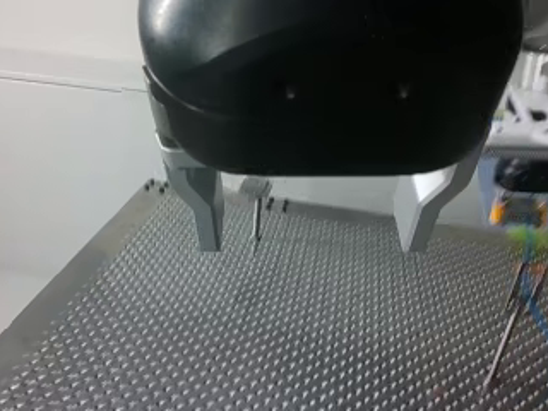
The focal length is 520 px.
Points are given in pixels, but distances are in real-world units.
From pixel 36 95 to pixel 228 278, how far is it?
3.443ft

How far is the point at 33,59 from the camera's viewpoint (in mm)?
1632

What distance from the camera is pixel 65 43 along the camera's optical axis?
1.694m

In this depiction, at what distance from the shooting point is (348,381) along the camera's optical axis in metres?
0.605

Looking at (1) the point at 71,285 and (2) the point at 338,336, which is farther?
(1) the point at 71,285

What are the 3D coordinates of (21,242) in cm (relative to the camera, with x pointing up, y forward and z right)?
(-12.6, 177.1, -86.0)

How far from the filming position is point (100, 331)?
2.115ft

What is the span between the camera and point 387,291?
2.523 ft

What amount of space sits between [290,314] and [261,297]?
0.173 feet

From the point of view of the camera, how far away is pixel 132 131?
1.506 metres

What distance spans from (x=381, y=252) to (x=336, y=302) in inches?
6.61

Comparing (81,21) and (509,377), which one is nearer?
(509,377)

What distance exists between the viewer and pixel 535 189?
629mm

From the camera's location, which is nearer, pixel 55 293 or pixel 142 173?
pixel 55 293

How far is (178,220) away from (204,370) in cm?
36.0

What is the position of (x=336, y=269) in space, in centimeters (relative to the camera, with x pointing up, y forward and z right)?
(-10.1, 81.1, 9.8)

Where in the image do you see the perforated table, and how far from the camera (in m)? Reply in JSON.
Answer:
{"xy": [245, 341], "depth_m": 0.650}

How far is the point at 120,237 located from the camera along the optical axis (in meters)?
0.843
